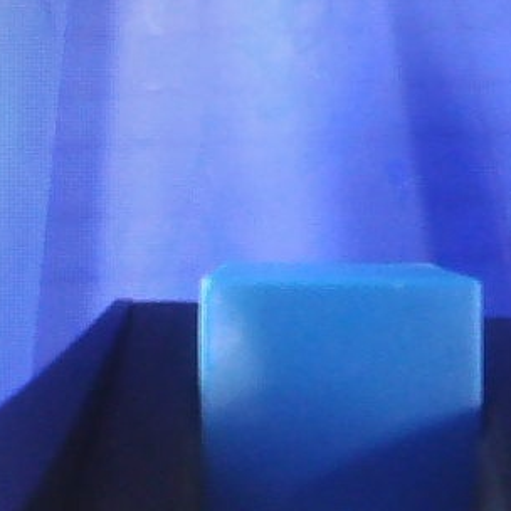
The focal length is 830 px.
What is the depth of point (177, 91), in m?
0.383
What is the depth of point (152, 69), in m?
0.388
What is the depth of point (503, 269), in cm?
34.5
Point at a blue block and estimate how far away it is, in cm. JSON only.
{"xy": [340, 370], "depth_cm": 9.4}
